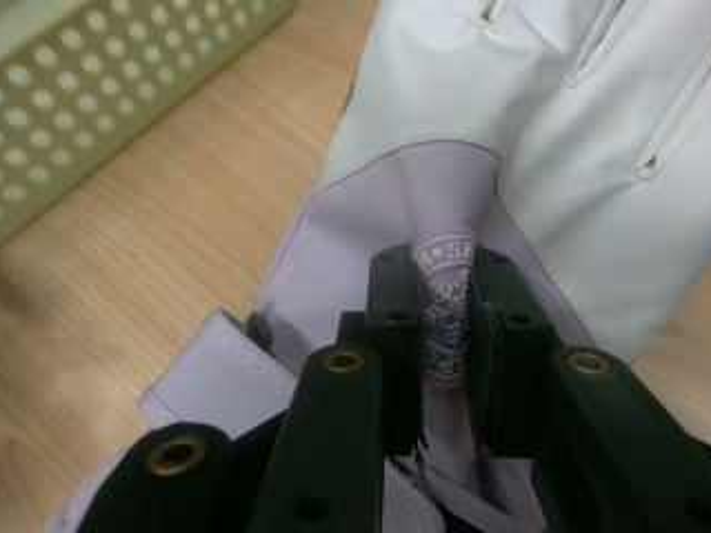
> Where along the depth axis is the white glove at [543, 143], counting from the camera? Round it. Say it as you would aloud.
eleven centimetres
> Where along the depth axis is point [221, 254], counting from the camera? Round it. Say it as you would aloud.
twenty-six centimetres
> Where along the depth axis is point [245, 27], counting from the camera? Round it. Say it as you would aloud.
thirty-one centimetres
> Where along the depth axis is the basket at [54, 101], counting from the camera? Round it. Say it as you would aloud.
twenty-six centimetres
